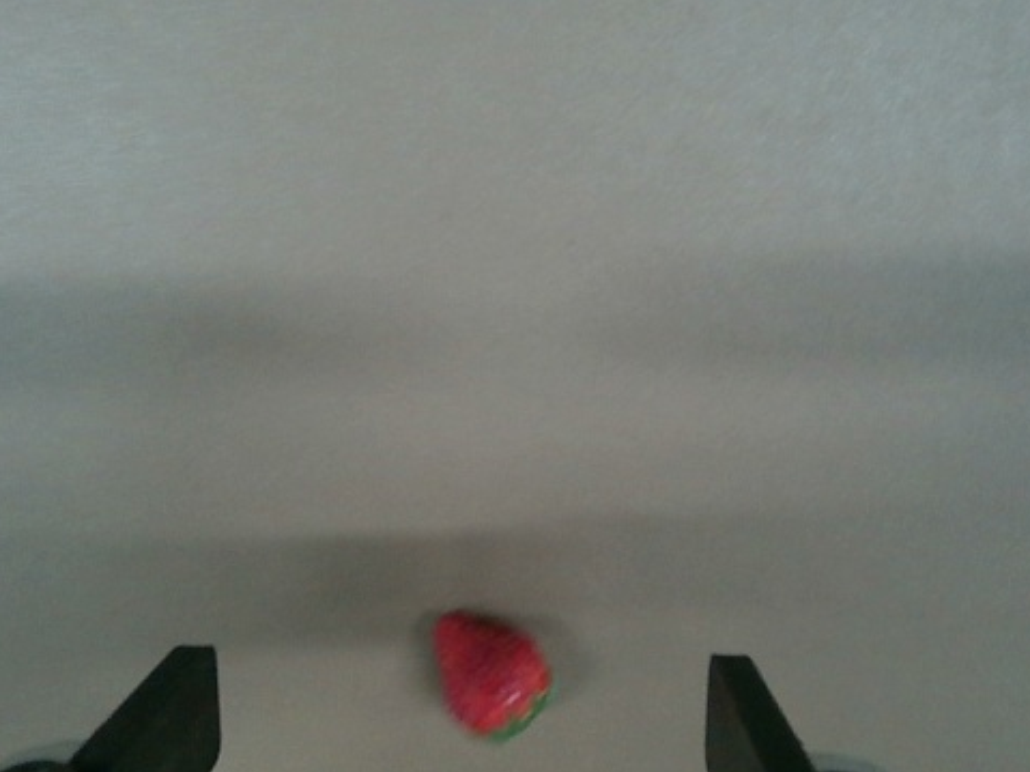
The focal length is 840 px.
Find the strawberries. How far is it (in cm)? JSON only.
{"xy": [491, 676], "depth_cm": 23.0}
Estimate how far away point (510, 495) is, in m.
0.242
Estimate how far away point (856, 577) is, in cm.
25.3
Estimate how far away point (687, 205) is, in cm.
22.7
